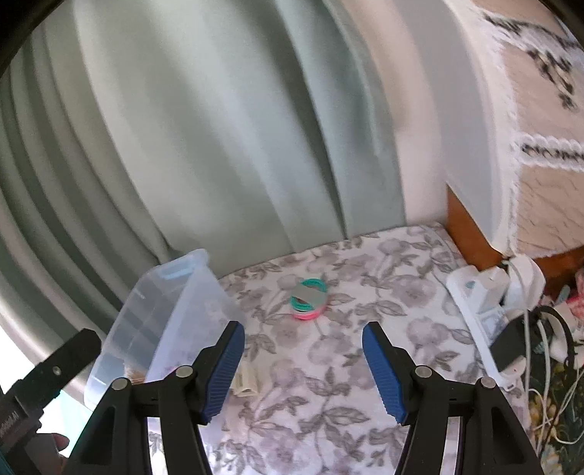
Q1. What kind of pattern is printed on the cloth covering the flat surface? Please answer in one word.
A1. Floral

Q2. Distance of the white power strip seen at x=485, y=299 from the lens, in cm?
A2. 20.3 centimetres.

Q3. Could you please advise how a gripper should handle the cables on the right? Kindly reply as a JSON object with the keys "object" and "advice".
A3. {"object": "cables", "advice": "Avoid pulling or snagging them, and move slowly around them."}

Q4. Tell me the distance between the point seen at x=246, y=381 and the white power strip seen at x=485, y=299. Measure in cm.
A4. 33.9 centimetres.

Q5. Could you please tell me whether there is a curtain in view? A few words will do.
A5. Yes, there is.

